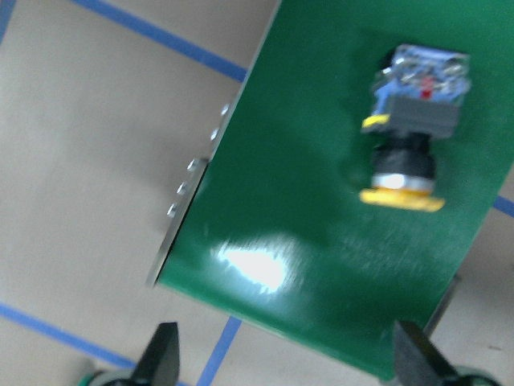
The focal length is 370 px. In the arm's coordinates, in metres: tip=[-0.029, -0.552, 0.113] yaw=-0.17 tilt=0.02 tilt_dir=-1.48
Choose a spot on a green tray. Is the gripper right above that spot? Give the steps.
Green tray: pixel (279, 245)
Going straight down, the gripper lands at: (280, 286)
Error right in the picture ≈ -0.001 m
Error up in the picture ≈ 0.024 m
Picture right, in the arm's axes = (cos(yaw), sin(yaw)) = (cos(-0.17), sin(-0.17)) = (0.986, -0.169)
Picture up, in the arm's axes = (-sin(yaw), cos(yaw)) = (0.169, 0.986)
Move = error right × picture right + error up × picture up = -0.001 × (0.986, -0.169) + 0.024 × (0.169, 0.986) = (0.003, 0.024) m
Goal = tip + move = (-0.029, -0.552) + (0.003, 0.024) = (-0.026, -0.528) m
Length of the move = √(0.003² + 0.024²) = 0.024 m
Lined up (within 0.02 m)? 0.024 ≥ 0.02, so no
